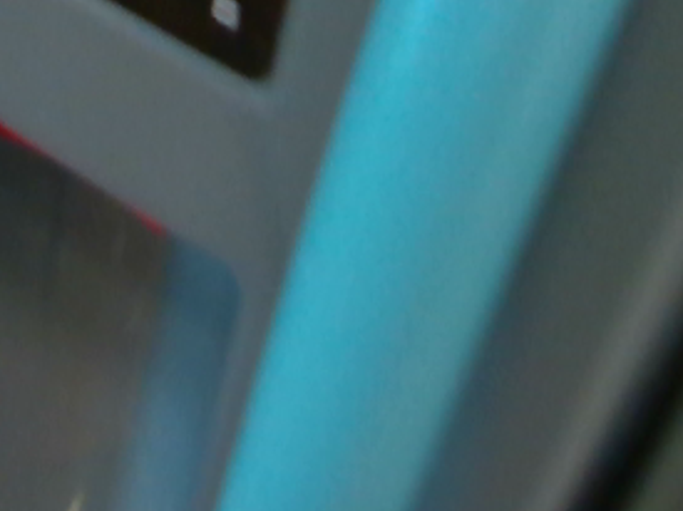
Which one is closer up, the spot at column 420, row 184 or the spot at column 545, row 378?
the spot at column 420, row 184
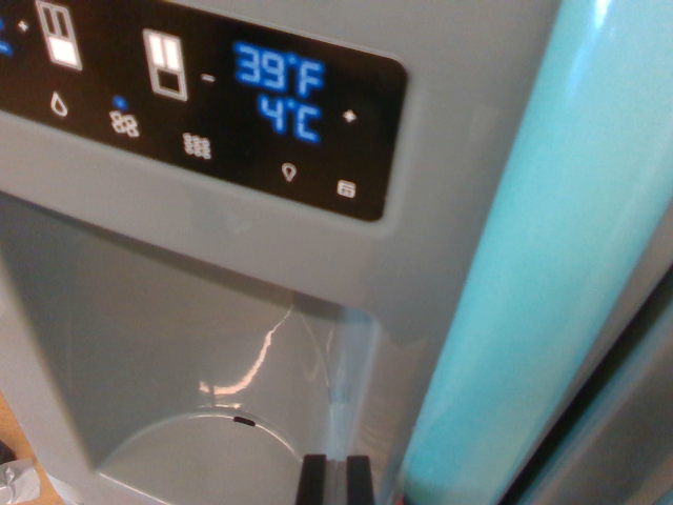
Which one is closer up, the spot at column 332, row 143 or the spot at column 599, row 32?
the spot at column 599, row 32
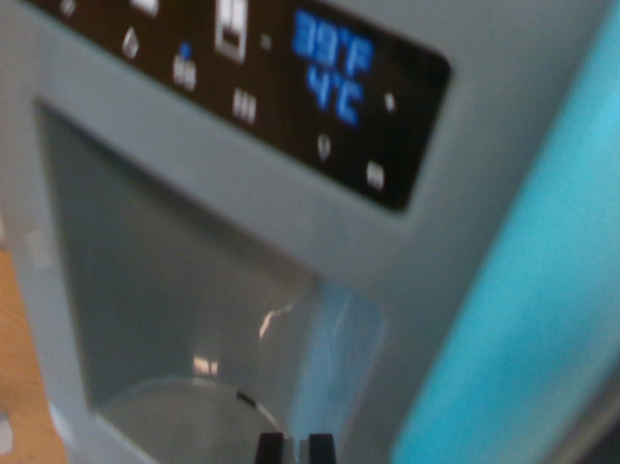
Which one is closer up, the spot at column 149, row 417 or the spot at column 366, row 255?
the spot at column 366, row 255
